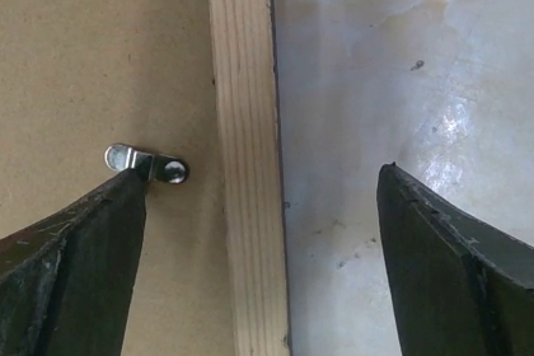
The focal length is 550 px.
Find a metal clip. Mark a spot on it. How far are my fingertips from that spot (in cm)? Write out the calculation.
Where the fingertips would meet: pixel (260, 177), depth: about 14.9 cm
Metal clip: pixel (164, 168), depth: about 14.9 cm
Ahead = object depth - fingertip depth = 14.9 - 14.9 = 0.0 cm
Right of the fingertips: about -2.6 cm
Down from the fingertips: about -0.2 cm
Distance = sqrt(ahead^2 + right^2 + down^2) = sqrt(0.0^2 + (-2.6)^2 + (-0.2)^2) = 2.6 cm
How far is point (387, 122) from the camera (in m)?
0.153
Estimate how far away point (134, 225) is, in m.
0.134
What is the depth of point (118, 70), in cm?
14.5
